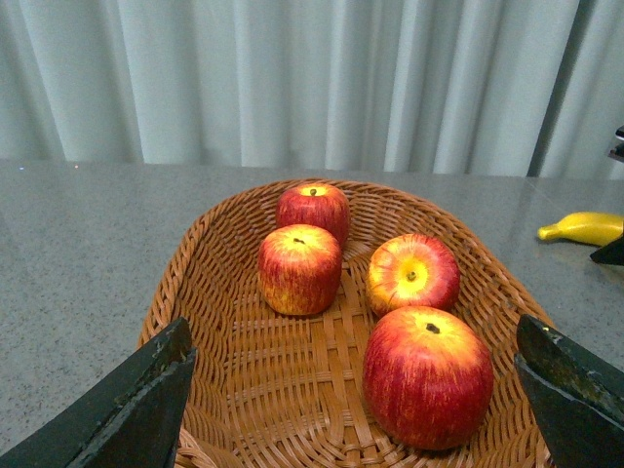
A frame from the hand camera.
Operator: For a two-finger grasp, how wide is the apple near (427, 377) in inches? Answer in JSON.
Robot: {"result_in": 2.6}
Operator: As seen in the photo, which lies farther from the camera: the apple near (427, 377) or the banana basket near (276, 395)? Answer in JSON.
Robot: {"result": "banana basket"}
